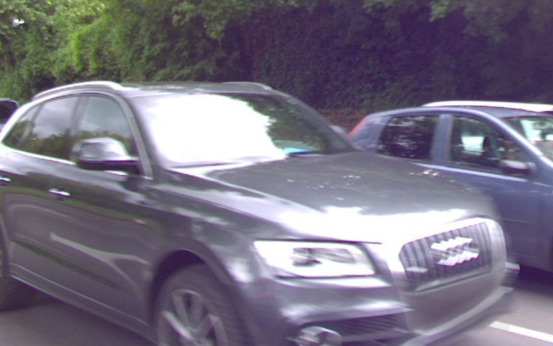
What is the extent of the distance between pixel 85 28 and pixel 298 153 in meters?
37.6

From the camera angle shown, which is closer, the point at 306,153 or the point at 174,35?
the point at 306,153

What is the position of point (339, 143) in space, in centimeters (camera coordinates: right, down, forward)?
(45, -19, 472)

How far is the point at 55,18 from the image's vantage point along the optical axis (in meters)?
39.1

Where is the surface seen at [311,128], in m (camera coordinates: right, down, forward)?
(0.26, -0.31, 4.85)

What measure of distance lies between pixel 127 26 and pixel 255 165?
22.9 m

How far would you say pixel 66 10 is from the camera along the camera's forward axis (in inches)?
1583

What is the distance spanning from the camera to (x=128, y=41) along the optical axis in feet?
90.6

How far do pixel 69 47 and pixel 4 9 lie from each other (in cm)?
493

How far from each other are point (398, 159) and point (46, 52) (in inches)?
1493

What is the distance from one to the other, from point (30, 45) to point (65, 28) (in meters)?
2.00

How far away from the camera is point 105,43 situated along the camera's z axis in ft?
107

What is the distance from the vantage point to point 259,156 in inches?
208

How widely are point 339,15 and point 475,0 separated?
930cm

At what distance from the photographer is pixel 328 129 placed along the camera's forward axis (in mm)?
4878

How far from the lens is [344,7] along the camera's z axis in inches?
831

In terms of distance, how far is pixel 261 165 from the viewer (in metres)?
5.25

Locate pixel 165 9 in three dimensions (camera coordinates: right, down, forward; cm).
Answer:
(-315, -466, 2018)

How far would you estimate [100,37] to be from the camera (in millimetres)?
32475
